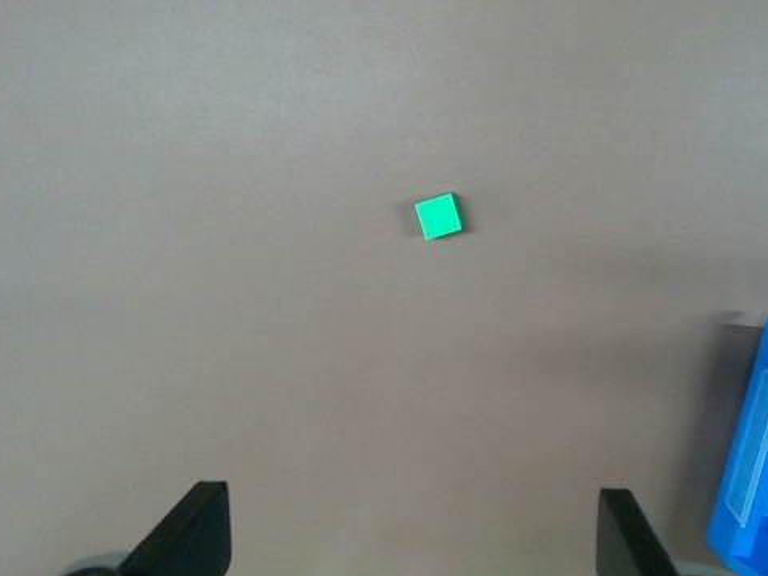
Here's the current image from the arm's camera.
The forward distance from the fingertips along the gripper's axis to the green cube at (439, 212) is 16.6 in.
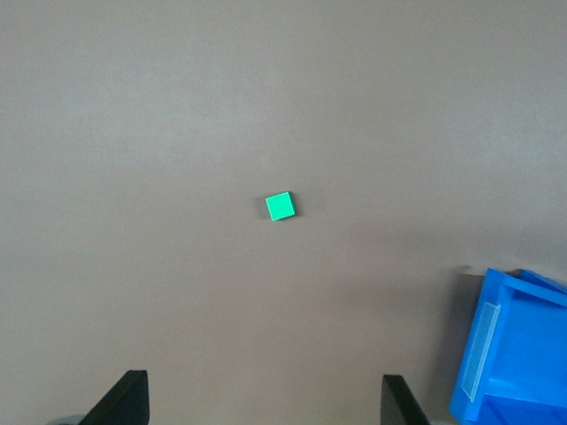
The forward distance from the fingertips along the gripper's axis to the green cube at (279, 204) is 16.8 in.
